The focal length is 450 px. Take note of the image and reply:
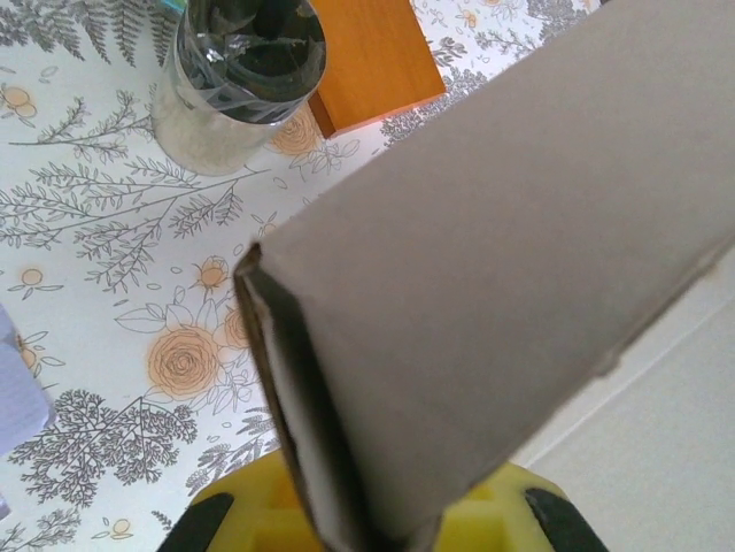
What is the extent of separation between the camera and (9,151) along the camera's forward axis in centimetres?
22.8

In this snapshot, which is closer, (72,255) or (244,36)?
(244,36)

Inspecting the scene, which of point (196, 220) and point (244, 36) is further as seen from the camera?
point (196, 220)

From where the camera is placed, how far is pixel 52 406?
22.7 centimetres

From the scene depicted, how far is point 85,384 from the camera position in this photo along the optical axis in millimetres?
236

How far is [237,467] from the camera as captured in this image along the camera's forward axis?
0.898 feet

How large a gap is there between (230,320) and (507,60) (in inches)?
14.69

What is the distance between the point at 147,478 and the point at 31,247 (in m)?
0.14

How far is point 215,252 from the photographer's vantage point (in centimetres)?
27.9

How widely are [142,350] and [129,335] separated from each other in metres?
0.01

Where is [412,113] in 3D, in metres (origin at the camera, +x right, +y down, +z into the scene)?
(0.035, -0.137, 0.375)

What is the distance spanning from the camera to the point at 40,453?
0.22m

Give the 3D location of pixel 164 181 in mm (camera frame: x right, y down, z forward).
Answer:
(-124, -57, 266)

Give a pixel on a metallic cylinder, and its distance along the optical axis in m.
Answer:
(236,86), 0.182 m

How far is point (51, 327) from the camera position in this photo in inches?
9.07

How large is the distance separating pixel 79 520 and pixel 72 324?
0.10 m

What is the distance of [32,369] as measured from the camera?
8.85 inches
